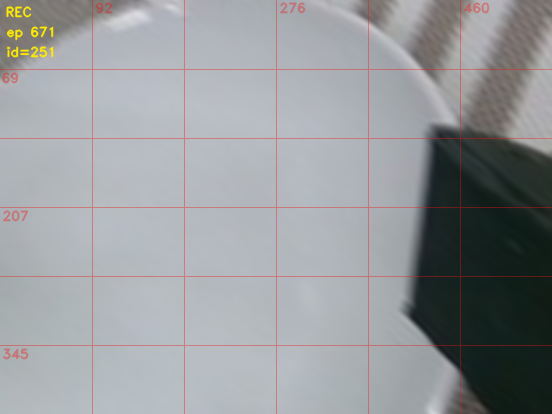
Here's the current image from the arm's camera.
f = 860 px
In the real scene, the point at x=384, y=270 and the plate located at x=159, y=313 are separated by 6.1 cm, point to point.
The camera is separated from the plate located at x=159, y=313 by 23.5 cm.
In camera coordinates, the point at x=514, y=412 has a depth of 9.1 cm.
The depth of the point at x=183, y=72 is 27.5 cm.
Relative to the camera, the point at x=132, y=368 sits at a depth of 23.0 cm.
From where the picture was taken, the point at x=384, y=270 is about 21.7 cm away.
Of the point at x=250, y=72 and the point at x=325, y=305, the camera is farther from the point at x=250, y=72.
